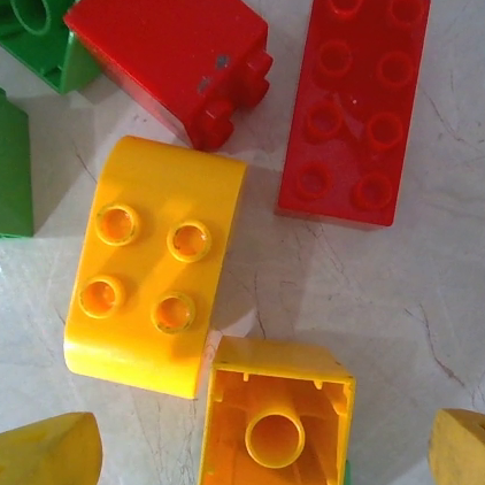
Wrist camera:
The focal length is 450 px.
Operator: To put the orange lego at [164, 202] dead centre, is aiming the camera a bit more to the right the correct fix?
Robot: no
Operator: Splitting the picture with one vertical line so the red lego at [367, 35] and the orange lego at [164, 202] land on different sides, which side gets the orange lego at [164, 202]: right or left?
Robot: left
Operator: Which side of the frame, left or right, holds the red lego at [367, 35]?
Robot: right
